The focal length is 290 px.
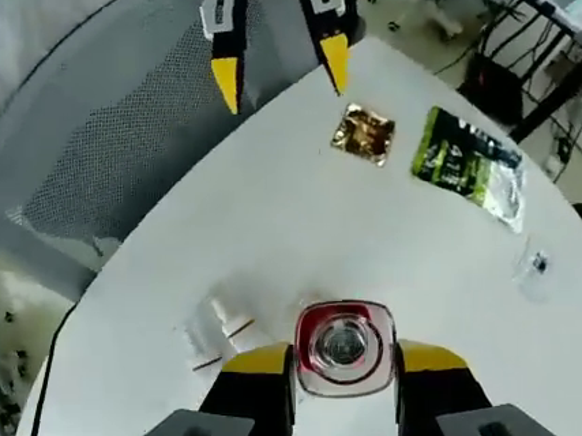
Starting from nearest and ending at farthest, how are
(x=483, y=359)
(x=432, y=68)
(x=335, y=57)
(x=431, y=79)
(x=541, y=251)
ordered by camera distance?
1. (x=335, y=57)
2. (x=483, y=359)
3. (x=541, y=251)
4. (x=431, y=79)
5. (x=432, y=68)

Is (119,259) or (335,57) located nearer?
(335,57)

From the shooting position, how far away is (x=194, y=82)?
11.25 inches

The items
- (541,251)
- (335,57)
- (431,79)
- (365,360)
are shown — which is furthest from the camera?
(431,79)

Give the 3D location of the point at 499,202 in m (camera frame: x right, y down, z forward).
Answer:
(0.240, -0.019, 0.271)

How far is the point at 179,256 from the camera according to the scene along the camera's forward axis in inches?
10.80

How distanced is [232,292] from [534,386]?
14.55 inches

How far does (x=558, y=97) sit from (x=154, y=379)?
75.8cm

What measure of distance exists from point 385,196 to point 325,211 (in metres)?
0.064

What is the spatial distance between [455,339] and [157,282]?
12.10 inches

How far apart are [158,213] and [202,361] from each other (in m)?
0.157

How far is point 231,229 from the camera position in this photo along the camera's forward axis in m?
0.280

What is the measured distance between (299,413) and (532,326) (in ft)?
0.915

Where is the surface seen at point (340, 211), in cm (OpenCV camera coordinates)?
(4.8, -0.6, 27.9)

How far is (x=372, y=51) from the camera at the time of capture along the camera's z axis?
0.344 m

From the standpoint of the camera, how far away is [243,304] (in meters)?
0.259

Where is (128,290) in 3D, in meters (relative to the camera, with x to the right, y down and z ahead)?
(-0.177, 0.075, 0.267)

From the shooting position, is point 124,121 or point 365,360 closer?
point 365,360

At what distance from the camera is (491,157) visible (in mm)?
288

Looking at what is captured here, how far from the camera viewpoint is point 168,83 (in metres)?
0.269

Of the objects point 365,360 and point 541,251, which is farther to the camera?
point 541,251

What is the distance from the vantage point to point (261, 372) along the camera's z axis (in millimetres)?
84

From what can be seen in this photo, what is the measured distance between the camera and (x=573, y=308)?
0.745 feet
